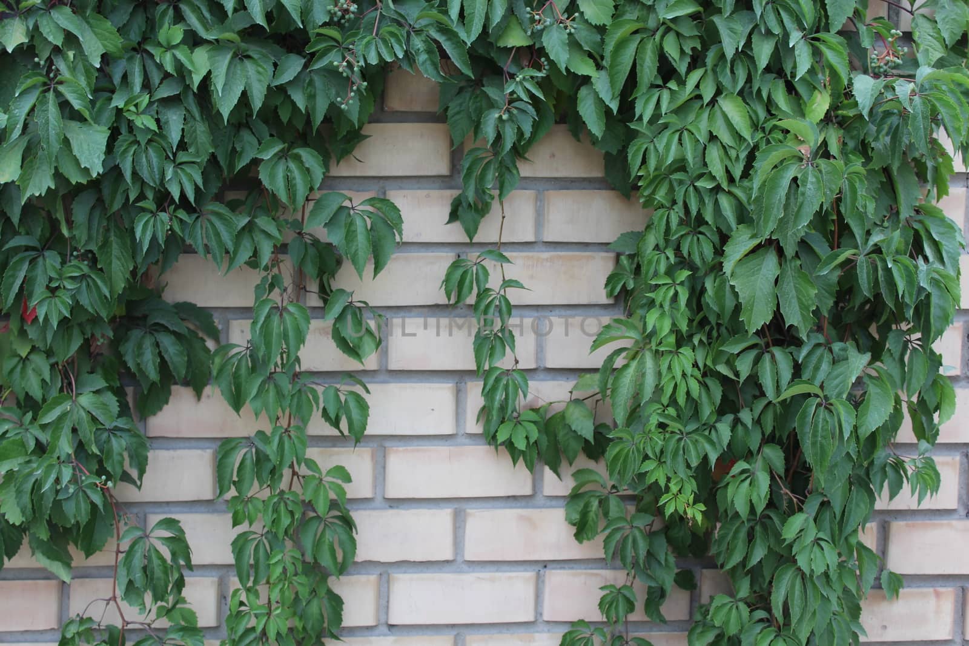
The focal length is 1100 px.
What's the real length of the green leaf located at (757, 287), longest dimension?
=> The true length of the green leaf located at (757, 287), not its pixel size, is 0.13 metres.
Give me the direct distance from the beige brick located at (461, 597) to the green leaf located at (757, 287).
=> Measured in 3D, the distance from the beige brick located at (461, 597) to the green leaf located at (757, 287) is 0.73 metres.
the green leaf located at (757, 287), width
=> The span of the green leaf located at (757, 287) from edge to edge is 0.07 metres.
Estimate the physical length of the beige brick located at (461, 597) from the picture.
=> Along its longest axis, the beige brick located at (461, 597) measures 0.25 metres.
